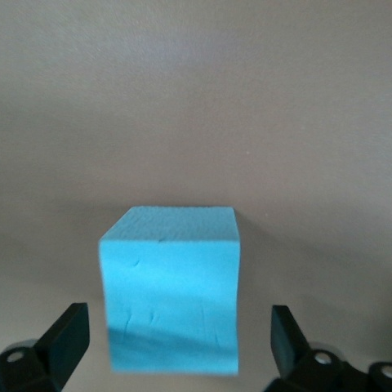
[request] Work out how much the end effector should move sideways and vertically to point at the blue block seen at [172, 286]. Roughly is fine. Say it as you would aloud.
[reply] left: three millimetres and up: twenty-six millimetres
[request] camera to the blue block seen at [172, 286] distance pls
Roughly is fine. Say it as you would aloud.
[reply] one hundred thirty-one millimetres
